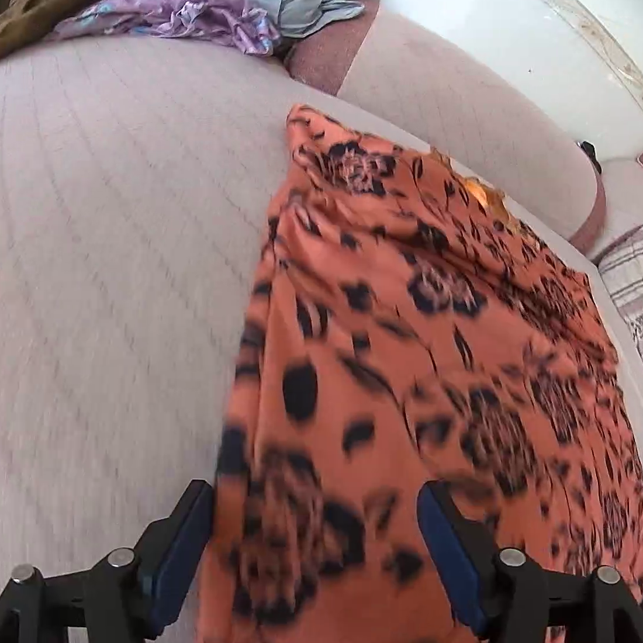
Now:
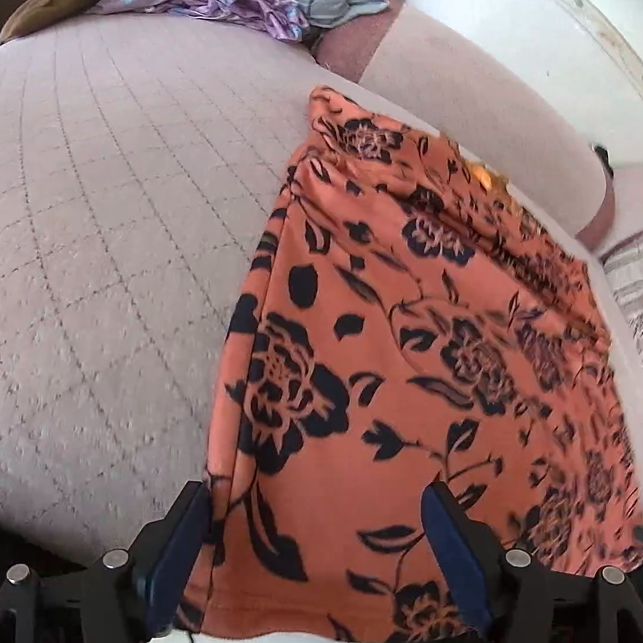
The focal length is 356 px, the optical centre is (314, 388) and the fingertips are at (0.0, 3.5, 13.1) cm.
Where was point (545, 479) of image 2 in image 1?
[565, 544]
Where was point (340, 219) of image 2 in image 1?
[335, 282]
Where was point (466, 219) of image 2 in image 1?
[473, 255]
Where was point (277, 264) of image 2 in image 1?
[268, 368]
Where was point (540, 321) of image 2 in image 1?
[555, 364]
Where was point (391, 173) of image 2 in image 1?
[387, 209]
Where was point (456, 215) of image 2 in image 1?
[462, 252]
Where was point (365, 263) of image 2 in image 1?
[369, 341]
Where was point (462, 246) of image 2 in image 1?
[472, 294]
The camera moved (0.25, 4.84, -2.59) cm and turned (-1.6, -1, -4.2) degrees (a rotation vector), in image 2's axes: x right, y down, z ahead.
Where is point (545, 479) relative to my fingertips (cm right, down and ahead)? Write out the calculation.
Same point in image 1: (565, 544)
Lens distortion: too large to triangulate
Estimated depth ≈ 19.9 cm
Right of the camera ≈ 15.8 cm
Down from the camera ≈ 6.1 cm
From the fingertips = (right, down, depth) − fingertips = (15.8, 6.1, 19.9) − (0.0, 3.5, 13.1) = (15.8, 2.6, 6.8) cm
Between the fingers? no
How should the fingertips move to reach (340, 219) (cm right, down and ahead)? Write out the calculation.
Same point in image 1: (335, 282)
Lens distortion: too large to triangulate
Estimated depth ≈ 21.3 cm
Right of the camera ≈ 1.7 cm
Down from the camera ≈ -11.1 cm
From the fingertips = (right, down, depth) − fingertips = (1.7, -11.1, 21.3) − (0.0, 3.5, 13.1) = (1.7, -14.6, 8.2) cm
Between the fingers? no
